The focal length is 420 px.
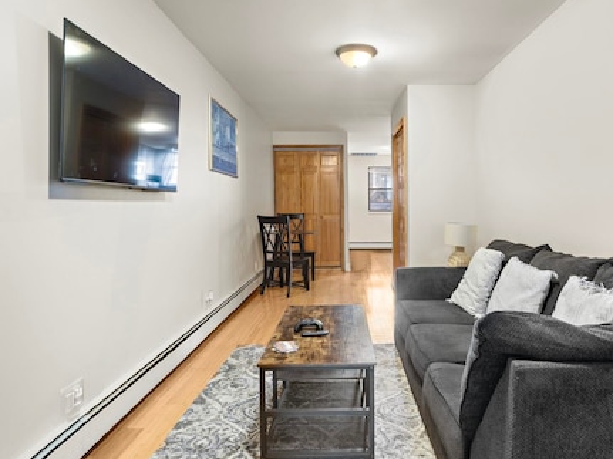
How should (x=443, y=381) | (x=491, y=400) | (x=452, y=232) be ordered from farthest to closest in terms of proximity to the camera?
(x=452, y=232) > (x=443, y=381) > (x=491, y=400)

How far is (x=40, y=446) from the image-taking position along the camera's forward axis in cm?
179

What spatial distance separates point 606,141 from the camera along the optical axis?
2050 millimetres

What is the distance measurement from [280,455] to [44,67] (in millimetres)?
1881

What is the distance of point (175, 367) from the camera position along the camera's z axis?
311cm

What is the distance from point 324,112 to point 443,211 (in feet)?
7.65

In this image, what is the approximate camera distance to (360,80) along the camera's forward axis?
423 centimetres

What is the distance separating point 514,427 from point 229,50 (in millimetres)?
3347

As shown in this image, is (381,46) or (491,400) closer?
(491,400)

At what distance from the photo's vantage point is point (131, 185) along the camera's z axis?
2343mm

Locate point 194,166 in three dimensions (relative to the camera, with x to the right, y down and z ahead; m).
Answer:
(-0.89, -0.52, 3.51)

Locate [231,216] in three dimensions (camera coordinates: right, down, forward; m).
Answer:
(-0.79, -0.15, 4.66)

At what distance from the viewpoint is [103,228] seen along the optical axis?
2.20 meters

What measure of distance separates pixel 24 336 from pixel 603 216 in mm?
2705

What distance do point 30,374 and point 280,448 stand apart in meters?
1.06

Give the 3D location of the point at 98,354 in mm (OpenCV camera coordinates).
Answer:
(-978, 592, 2176)

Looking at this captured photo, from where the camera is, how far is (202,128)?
3.69 m

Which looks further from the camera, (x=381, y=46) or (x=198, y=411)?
(x=381, y=46)

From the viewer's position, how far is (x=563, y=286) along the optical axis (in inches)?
74.4

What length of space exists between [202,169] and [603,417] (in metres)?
3.33

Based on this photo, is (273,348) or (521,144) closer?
(273,348)

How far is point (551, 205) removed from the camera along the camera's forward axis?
2.70 metres

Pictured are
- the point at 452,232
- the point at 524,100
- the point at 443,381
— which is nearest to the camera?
the point at 443,381
